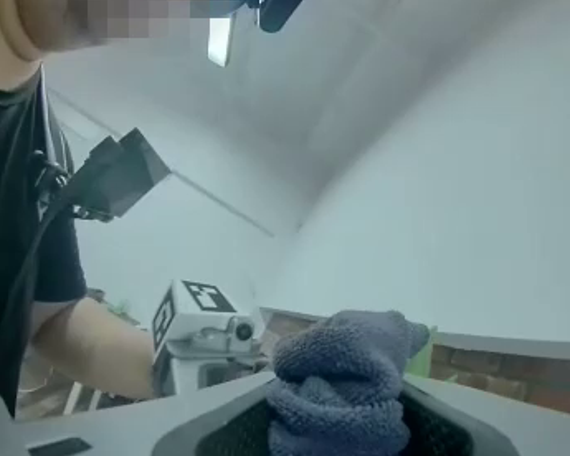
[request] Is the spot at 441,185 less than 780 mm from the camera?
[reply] Yes
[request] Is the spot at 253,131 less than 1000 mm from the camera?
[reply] No
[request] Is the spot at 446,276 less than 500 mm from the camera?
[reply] Yes
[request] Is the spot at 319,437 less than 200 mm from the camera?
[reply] Yes
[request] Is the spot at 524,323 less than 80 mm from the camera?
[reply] No
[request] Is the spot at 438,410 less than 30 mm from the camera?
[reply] No
